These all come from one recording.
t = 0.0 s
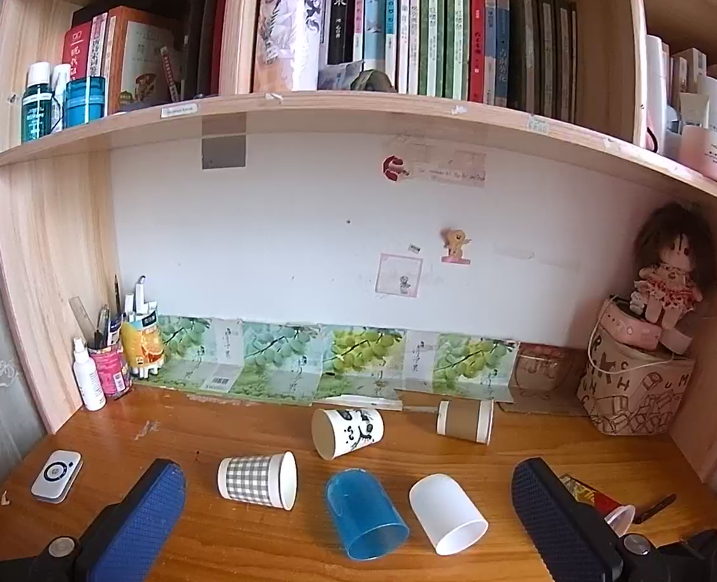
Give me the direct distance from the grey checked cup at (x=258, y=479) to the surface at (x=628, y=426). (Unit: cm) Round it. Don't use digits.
Sixty-five centimetres.

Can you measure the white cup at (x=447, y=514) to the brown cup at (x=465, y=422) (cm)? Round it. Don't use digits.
Nineteen centimetres.

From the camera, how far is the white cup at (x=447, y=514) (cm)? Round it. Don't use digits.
Thirty-seven centimetres.

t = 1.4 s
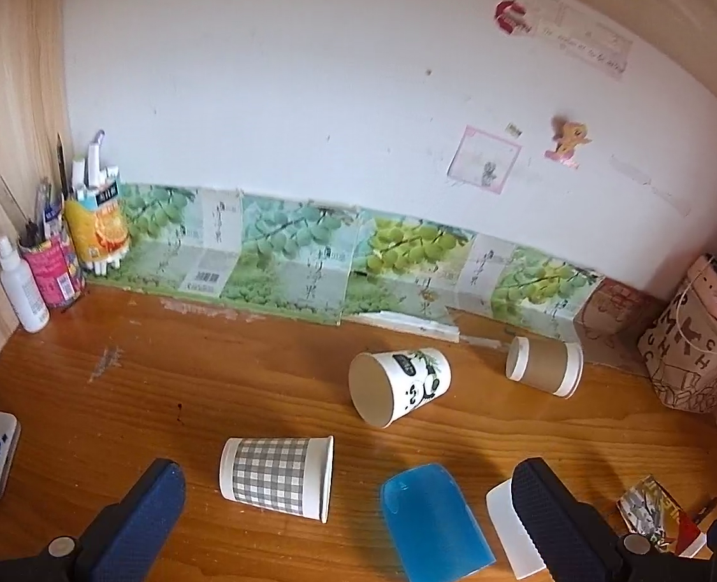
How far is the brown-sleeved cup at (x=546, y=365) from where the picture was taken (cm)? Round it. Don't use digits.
Forty-one centimetres.

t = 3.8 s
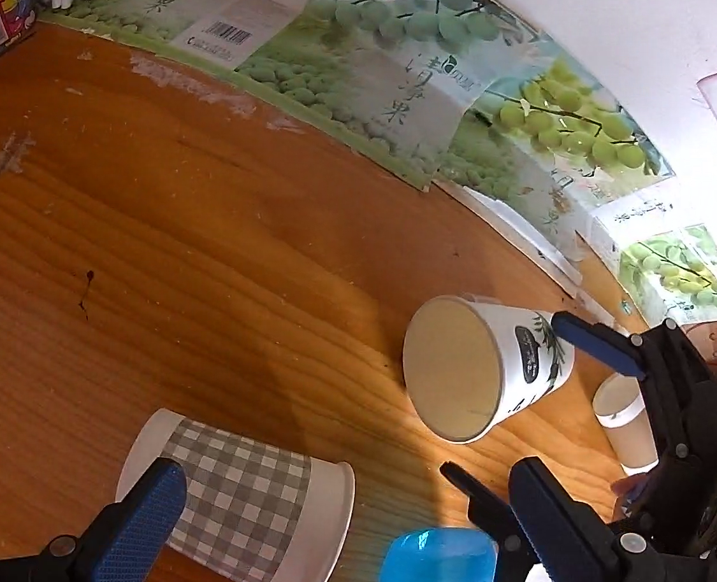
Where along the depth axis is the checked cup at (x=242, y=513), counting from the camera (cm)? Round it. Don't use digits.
Twelve centimetres.

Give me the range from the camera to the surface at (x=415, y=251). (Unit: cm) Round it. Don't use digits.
Twenty-four centimetres.

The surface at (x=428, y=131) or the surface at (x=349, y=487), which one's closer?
The surface at (x=349, y=487).

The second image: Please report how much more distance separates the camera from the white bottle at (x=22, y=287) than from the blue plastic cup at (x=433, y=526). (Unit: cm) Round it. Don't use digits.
Nine centimetres.

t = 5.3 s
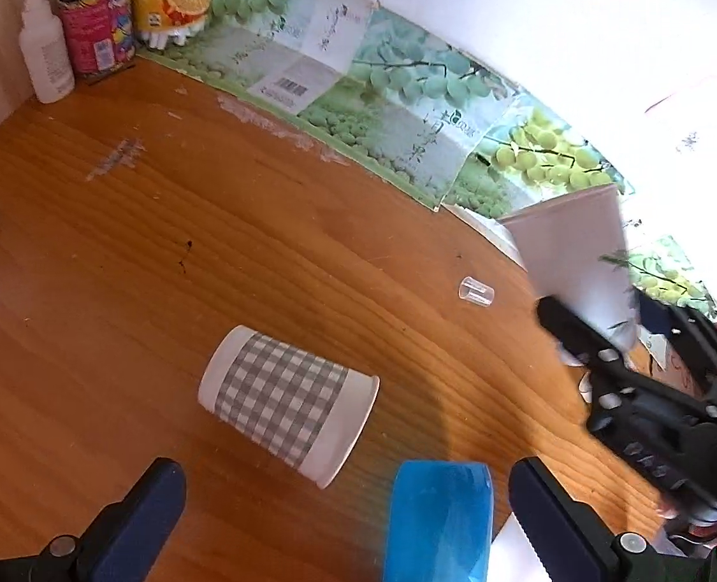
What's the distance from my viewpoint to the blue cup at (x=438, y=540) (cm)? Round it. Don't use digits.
Nineteen centimetres.

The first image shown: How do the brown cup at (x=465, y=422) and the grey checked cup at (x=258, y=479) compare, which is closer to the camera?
The grey checked cup.

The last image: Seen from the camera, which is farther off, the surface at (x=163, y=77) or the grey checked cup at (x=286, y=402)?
The surface at (x=163, y=77).

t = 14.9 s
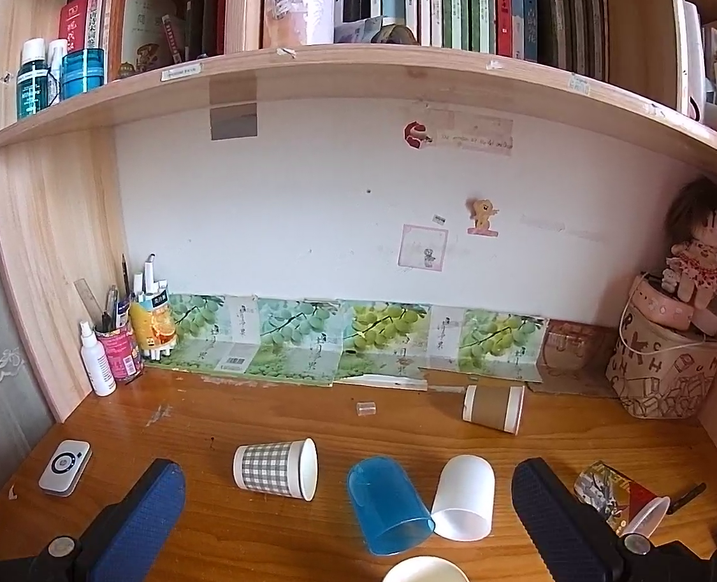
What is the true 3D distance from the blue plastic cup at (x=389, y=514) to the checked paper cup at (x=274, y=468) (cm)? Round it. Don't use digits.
Fourteen centimetres.

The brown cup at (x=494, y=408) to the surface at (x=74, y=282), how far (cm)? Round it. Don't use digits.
Sixty-eight centimetres.

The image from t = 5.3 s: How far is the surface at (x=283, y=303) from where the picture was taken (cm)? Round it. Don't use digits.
Twenty-seven centimetres.

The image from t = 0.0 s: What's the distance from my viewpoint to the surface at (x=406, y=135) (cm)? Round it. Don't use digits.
Sixty centimetres.

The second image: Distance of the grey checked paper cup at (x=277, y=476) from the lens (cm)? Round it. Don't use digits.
Twenty-six centimetres.

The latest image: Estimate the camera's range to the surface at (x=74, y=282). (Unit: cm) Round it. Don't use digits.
Fifty-three centimetres.

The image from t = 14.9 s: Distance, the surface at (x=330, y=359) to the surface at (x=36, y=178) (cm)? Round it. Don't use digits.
Fifty-nine centimetres.

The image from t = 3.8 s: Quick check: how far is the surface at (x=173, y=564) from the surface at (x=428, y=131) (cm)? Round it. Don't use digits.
Thirty-two centimetres.

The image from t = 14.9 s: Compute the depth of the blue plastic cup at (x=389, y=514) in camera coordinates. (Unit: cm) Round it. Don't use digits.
Thirty-three centimetres.

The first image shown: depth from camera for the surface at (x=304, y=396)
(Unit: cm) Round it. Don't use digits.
Sixty-seven centimetres.

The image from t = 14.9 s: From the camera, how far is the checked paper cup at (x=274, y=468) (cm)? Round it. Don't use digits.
Thirty-eight centimetres.

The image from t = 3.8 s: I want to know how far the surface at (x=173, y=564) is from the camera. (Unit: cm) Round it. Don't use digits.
Fifteen centimetres.

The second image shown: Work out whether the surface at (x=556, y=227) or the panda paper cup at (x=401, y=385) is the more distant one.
The surface at (x=556, y=227).

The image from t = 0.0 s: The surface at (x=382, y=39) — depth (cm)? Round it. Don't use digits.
Forty-two centimetres.

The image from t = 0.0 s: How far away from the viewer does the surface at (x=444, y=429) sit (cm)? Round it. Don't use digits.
Fifty-six centimetres.

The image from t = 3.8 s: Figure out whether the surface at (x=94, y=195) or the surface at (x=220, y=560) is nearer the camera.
The surface at (x=220, y=560).

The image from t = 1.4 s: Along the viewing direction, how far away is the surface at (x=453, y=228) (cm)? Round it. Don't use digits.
Fifty centimetres.

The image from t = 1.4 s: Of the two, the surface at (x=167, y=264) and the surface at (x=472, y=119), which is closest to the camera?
The surface at (x=472, y=119).

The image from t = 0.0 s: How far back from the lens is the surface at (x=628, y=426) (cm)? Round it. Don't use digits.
Fifty-seven centimetres.

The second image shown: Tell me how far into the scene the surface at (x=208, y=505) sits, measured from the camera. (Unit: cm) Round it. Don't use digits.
Twenty-eight centimetres.

